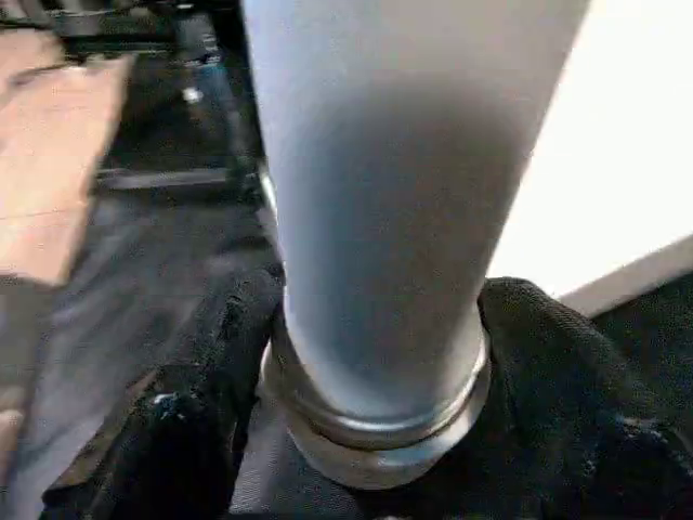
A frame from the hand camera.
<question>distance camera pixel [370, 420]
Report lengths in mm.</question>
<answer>88mm</answer>
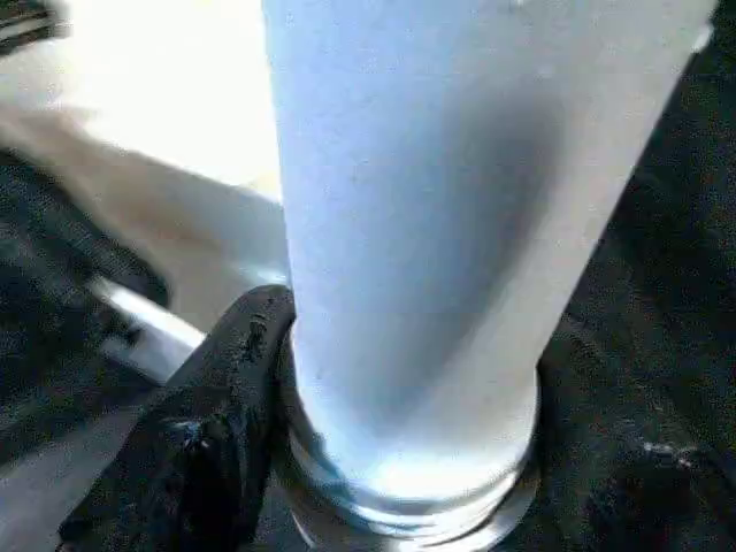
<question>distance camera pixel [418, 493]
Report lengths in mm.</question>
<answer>75mm</answer>
